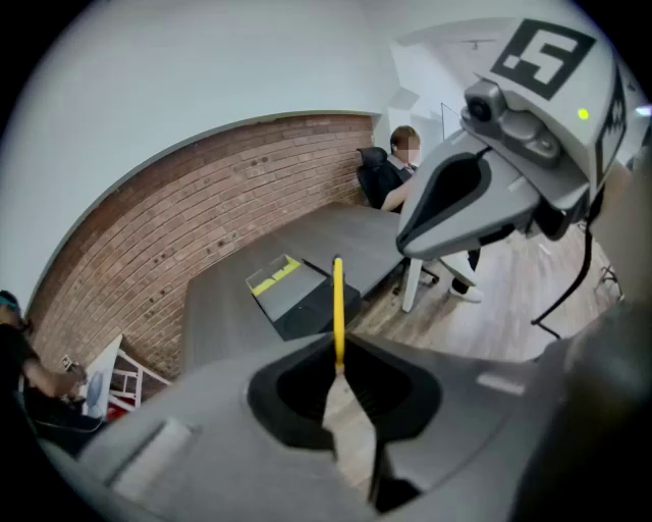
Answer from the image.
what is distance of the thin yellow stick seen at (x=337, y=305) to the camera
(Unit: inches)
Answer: Approx. 5.1 in
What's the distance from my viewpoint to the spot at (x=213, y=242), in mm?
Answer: Approx. 783 mm
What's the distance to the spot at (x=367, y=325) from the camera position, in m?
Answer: Approx. 1.082 m
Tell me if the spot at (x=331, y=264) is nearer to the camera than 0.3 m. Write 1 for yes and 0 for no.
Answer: 0
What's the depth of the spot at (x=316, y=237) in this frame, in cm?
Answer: Approx. 78.2 cm
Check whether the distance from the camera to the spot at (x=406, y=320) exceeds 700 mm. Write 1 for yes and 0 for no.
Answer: 1
